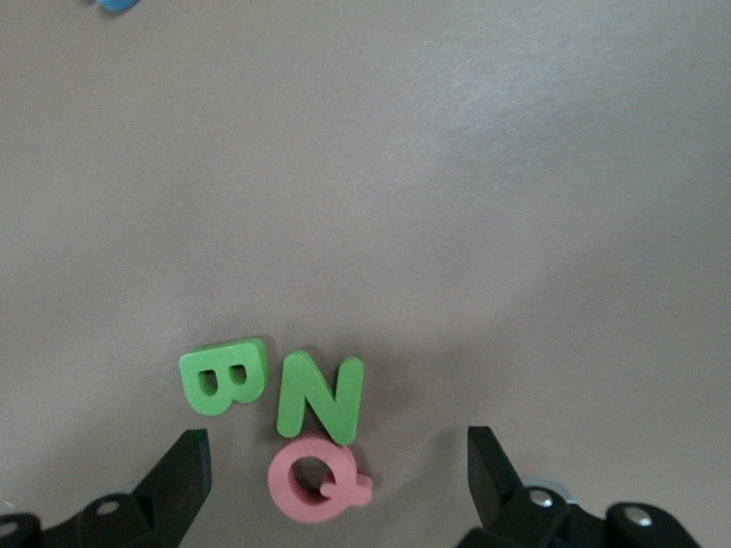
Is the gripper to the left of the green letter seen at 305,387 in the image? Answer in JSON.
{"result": false}
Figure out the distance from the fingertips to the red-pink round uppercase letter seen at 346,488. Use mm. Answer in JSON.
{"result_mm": 20}
